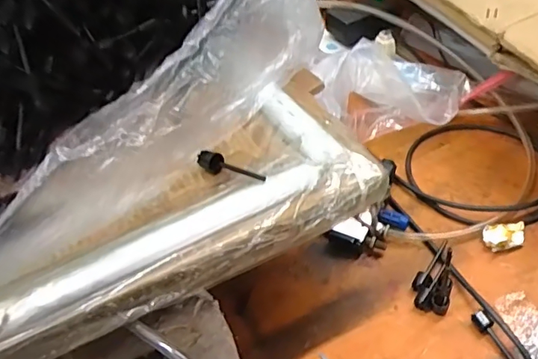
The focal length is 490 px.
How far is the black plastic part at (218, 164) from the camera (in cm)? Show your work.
Edge pixels: (201, 150), (264, 181)
Physical size ≈ 5.1 cm
Apparent size = sqrt((264 - 201)^2 + (181 - 150)^2) = 70 px
Depth = focal length * physical size / apparent size = 490 * 5.1 / 70 = 35.7 cm
